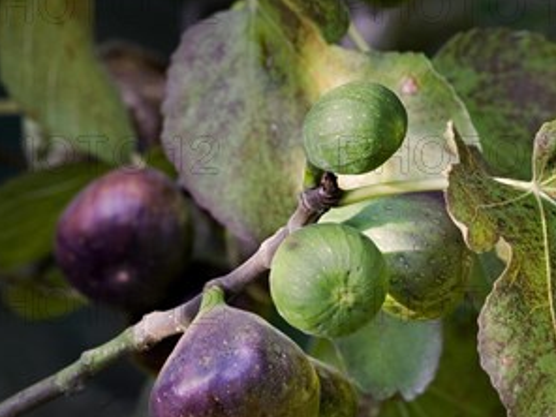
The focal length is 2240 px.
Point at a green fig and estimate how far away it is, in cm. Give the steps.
Pixel: (414, 252)
Edges: (378, 200), (453, 307)
Size in the image = sqrt((453 - 378)**2 + (307 - 200)**2) = 131 px
Real size ~ 3.6 cm
Distance from the camera = focal length * real size / size in the image = 2240 * 3.6 / 131 = 61.6 cm
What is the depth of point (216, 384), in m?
0.579
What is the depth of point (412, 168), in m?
0.653
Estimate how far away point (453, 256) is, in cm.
61.8
